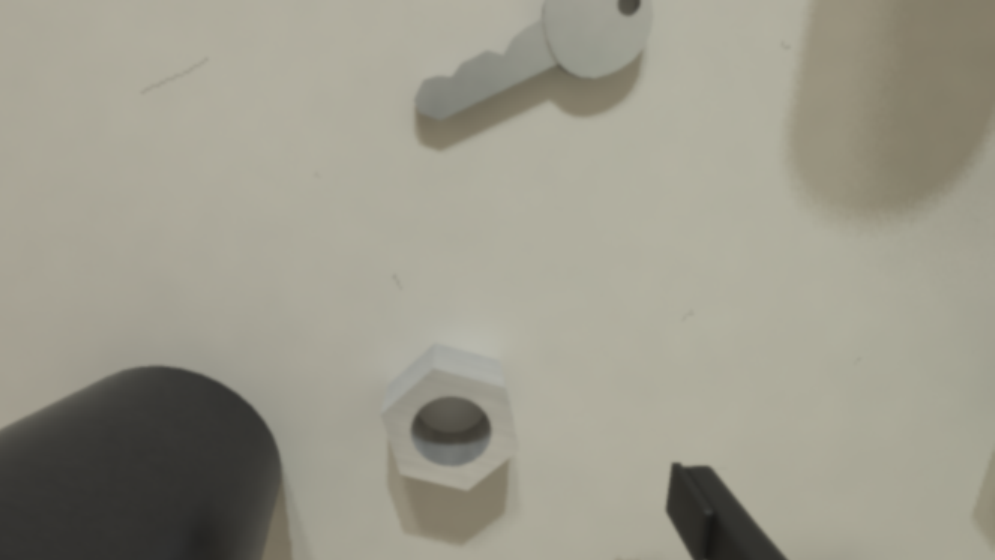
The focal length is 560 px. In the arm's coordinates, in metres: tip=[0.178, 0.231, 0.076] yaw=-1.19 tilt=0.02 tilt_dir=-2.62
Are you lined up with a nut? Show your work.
Nut: at (441, 448)
Where the gripper would land: (412, 467)
Gap right in the image: about 0.007 m
Gap up in the image: about 0.001 m
Image right, in the arm's axes = (cos(yaw), sin(yaw)) = (cos(-1.19), sin(-1.19)) = (0.372, -0.928)
Image up, in the arm's axes = (-sin(yaw), cos(yaw)) = (0.928, 0.372)
Move = gap right * image right + gap up * image up = 0.007 * (0.372, -0.928) + 0.001 * (0.928, 0.372) = (0.004, -0.006) m
Goal = tip + move = (0.178, 0.231) + (0.004, -0.006) = (0.182, 0.225) m
Distance to move = sqrt(0.004^2 + (-0.006)^2) = 0.007 m
Lined up (within 0.02 m)? 0.007 < 0.02, so yes
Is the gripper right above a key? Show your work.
Key: at (560, 38)
Where the gripper would land: (412, 467)
Gap right in the image: about 0.029 m
Gap up in the image: about 0.081 m
Image right, in the arm's axes = (cos(yaw), sin(yaw)) = (cos(-1.19), sin(-1.19)) = (0.372, -0.928)
Image up, in the arm's axes = (-sin(yaw), cos(yaw)) = (0.928, 0.372)
Move = gap right * image right + gap up * image up = 0.029 * (0.372, -0.928) + 0.081 * (0.928, 0.372) = (0.086, 0.003) m
Goal = tip + move = (0.178, 0.231) + (0.086, 0.003) = (0.264, 0.234) m
Distance to move = sqrt(0.086^2 + 0.003^2) = 0.086 m
Lined up (within 0.02 m)? 0.086 >= 0.02, so no
